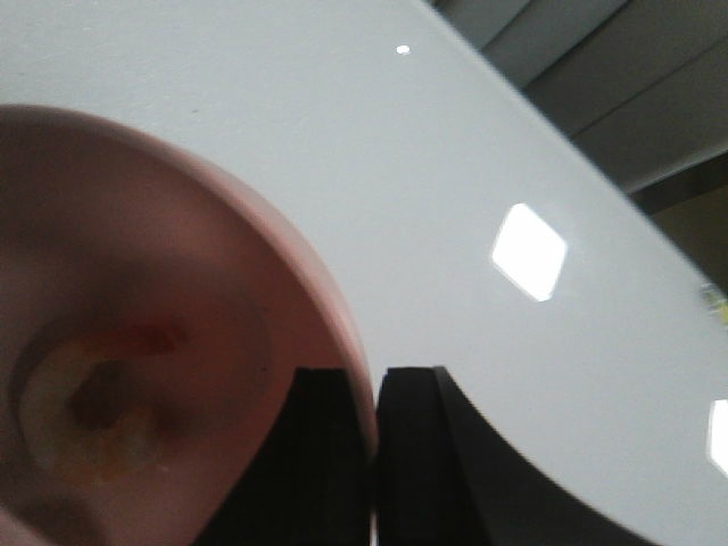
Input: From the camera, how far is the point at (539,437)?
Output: 39.4 centimeters or so.
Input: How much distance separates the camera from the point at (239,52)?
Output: 35.3 centimeters or so.
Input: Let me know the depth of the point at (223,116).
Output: Estimated at 33.4 centimeters.
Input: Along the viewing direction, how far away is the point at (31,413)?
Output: The depth is 16.6 centimeters.
